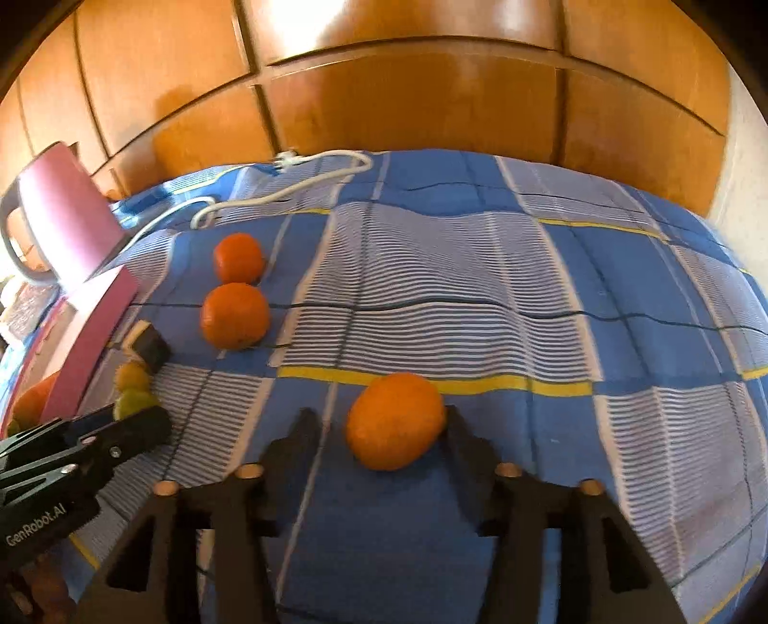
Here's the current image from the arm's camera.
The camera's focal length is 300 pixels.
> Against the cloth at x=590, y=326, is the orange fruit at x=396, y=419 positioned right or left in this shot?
left
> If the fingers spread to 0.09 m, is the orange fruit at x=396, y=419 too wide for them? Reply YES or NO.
NO
